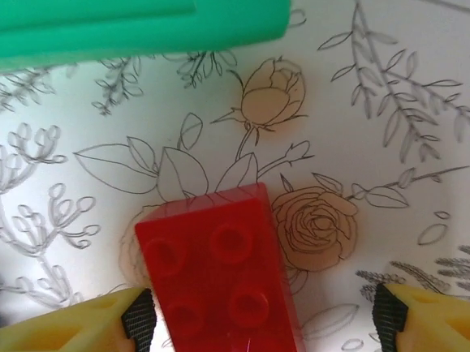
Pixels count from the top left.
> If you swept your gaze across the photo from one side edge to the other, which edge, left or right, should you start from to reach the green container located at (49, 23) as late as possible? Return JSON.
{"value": "right"}
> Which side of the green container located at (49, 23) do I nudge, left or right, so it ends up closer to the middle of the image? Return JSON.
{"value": "left"}
